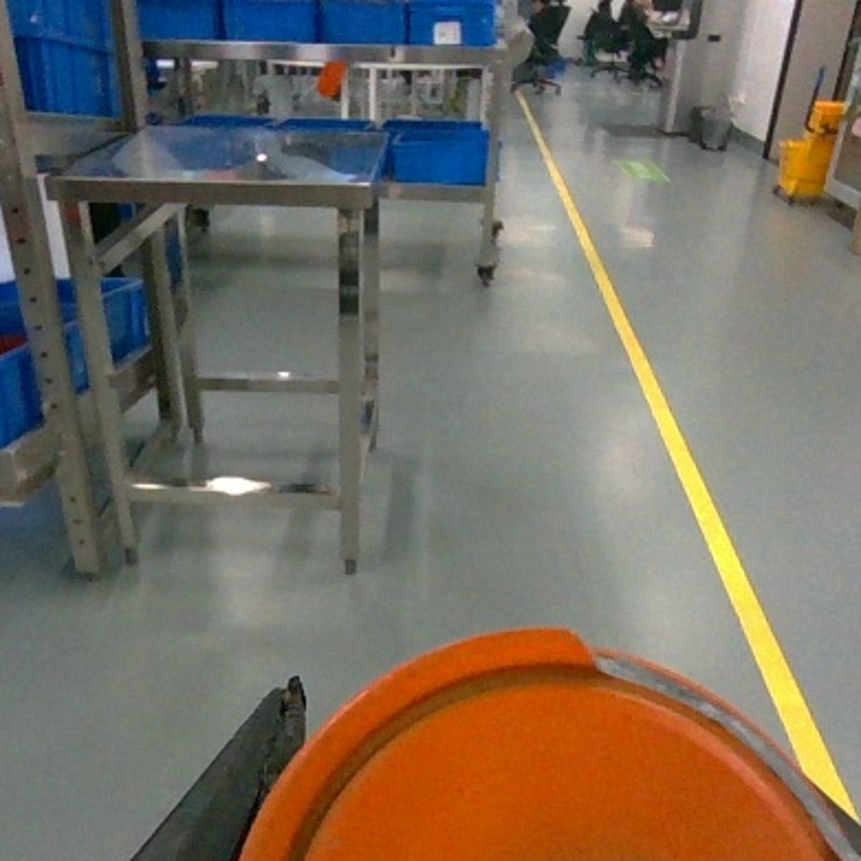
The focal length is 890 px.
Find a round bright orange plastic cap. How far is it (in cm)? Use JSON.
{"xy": [536, 829], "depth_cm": 6.5}
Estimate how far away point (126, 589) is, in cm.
180.8
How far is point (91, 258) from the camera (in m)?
1.551
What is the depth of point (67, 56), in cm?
175.1
